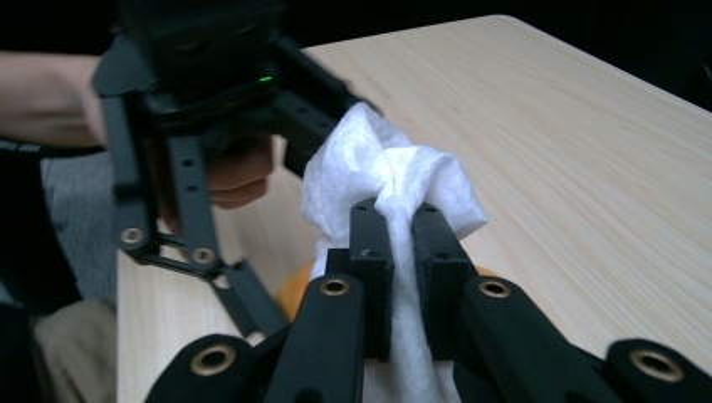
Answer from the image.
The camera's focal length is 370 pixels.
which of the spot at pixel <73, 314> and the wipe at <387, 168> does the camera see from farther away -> The spot at pixel <73, 314>
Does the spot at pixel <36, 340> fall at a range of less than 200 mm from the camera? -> No
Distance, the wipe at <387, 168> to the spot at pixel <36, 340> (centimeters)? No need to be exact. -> Approx. 36 cm
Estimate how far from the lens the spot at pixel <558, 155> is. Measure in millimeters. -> Approx. 350 mm
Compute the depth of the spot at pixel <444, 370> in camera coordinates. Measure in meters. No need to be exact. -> Approx. 0.08 m
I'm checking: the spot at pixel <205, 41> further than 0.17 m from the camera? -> No
